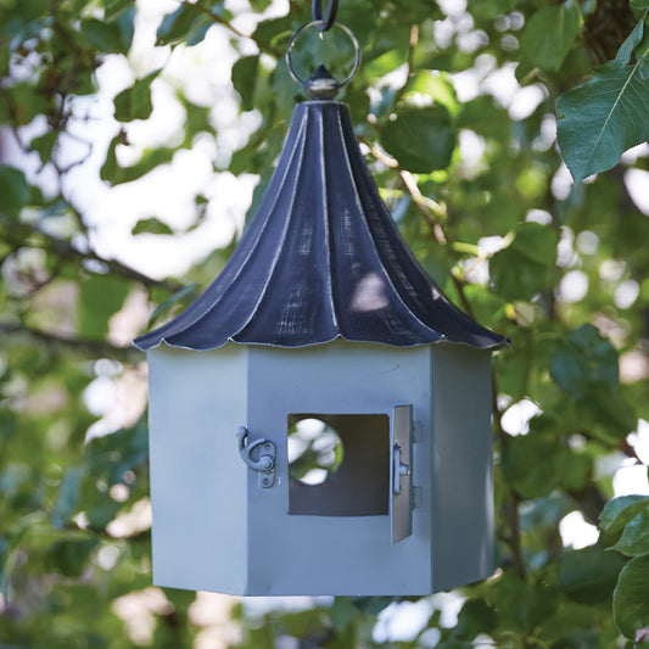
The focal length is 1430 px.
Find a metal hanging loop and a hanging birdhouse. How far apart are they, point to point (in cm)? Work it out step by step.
Metal hanging loop: at (329, 80), depth ~ 94.4 cm
Hanging birdhouse: at (320, 399), depth ~ 86.5 cm
Difference in the image plane ~ 20.6 cm
Depth difference = 94.4 - 86.5 = 7.9 cm
Total distance = sqrt(difference in the image plane**2 + depth difference**2) = sqrt(20.6**2 + 7.9**2) = 22.1 cm
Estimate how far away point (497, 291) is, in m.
1.090
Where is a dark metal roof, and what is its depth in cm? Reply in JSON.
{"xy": [320, 258], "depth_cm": 90.6}
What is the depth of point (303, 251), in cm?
91.2
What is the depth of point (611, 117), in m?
0.808
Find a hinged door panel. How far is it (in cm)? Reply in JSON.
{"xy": [401, 473], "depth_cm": 85.4}
